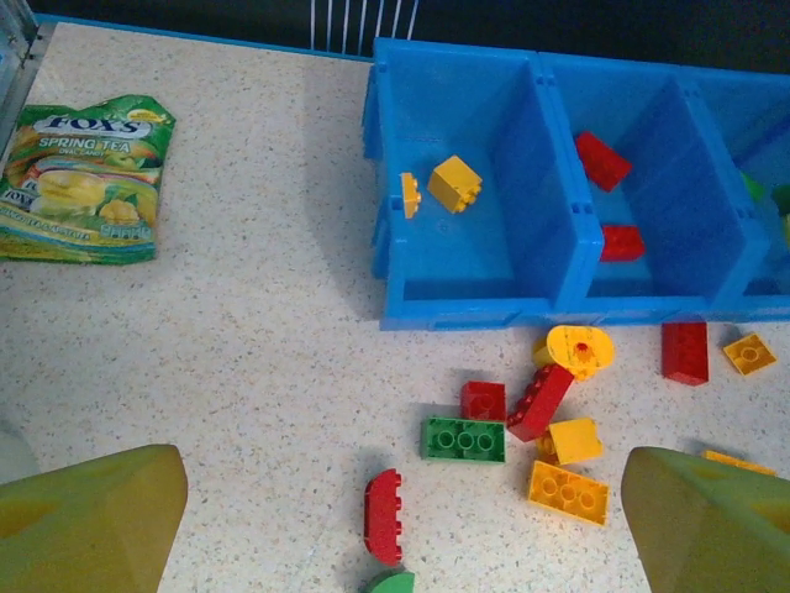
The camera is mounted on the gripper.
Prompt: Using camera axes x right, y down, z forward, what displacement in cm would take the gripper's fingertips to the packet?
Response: (-26.6, -13.0, 30.8)

